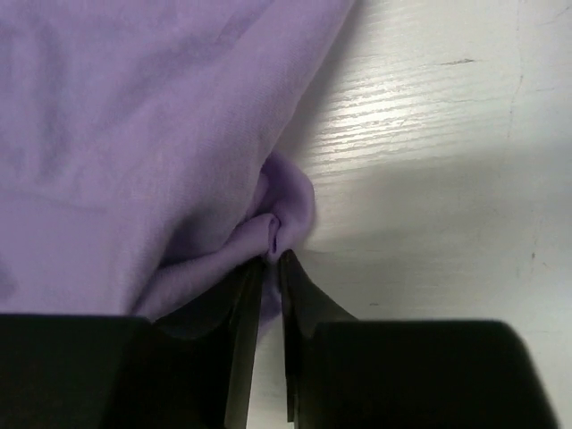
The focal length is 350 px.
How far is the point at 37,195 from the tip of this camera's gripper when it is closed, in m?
0.11

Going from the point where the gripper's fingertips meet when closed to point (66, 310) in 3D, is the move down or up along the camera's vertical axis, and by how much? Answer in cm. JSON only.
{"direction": "down", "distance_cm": 2.7}

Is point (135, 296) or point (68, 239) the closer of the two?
point (135, 296)

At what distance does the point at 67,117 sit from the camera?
0.15 m

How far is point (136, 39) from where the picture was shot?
138mm

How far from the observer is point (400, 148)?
0.13 metres

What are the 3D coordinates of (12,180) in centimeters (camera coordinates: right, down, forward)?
(-12.2, -1.8, 15.5)

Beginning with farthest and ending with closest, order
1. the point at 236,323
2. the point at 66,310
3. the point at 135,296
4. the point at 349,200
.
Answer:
the point at 66,310 > the point at 349,200 > the point at 135,296 > the point at 236,323

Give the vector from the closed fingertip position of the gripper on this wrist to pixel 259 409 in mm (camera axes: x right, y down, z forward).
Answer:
(-6, 72, 12)

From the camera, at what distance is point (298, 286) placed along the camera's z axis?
0.10 m

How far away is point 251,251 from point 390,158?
6.4 centimetres

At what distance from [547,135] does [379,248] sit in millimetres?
71

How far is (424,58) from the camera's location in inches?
5.01

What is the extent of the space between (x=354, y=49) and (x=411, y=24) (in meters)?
0.02

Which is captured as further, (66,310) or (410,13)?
(66,310)

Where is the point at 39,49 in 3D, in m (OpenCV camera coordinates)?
(-0.103, -0.071, 0.145)

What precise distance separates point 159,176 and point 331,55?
0.08 metres

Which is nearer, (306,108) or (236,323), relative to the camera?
(236,323)

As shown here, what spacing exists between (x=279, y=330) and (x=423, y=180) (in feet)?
0.28

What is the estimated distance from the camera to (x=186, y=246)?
0.410ft

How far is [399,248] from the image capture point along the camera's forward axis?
13.8 centimetres

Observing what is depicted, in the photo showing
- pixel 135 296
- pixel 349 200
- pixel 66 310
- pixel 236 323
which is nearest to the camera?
pixel 236 323

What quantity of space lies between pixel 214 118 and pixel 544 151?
116mm

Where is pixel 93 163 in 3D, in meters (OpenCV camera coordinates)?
(-0.081, -0.024, 0.146)

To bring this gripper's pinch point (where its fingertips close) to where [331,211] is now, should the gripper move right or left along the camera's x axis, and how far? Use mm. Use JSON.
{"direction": "right", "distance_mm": 24}

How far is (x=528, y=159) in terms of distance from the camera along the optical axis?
0.12 m

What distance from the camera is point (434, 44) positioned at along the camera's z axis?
0.13 meters
